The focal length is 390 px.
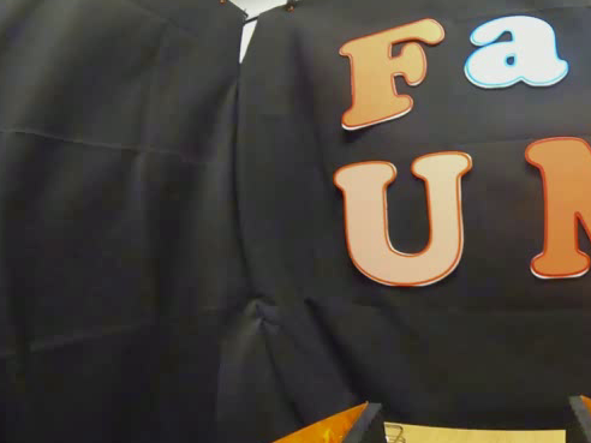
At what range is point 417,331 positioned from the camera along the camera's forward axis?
78.4 cm

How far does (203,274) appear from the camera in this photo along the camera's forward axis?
89.1 centimetres

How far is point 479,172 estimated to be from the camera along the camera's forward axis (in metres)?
0.714

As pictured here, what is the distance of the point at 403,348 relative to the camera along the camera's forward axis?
2.645 feet

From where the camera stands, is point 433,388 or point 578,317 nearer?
point 578,317

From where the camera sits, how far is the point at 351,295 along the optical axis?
89.4cm

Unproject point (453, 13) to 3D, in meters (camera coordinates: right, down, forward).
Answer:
(0.341, -0.622, 0.805)

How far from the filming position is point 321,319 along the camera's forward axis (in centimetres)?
95.1

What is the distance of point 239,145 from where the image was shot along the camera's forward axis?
3.672 feet

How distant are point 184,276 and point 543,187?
791mm

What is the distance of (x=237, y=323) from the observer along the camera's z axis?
93.9 cm

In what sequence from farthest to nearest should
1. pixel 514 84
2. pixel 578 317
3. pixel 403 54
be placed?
pixel 403 54 → pixel 514 84 → pixel 578 317

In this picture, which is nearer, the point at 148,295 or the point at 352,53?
the point at 148,295

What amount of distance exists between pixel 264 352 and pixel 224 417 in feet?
0.792

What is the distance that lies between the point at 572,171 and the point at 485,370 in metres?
0.514

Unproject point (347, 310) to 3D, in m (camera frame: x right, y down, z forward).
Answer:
(0.118, 0.241, 0.900)

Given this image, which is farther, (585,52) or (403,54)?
(403,54)

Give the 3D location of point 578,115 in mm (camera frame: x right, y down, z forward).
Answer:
(542, -259, 589)

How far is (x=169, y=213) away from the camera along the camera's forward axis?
2.767 feet

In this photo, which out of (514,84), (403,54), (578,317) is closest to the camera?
(578,317)

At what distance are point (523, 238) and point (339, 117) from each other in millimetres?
576

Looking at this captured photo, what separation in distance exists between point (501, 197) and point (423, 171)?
0.187 m

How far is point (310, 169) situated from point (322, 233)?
0.191 meters
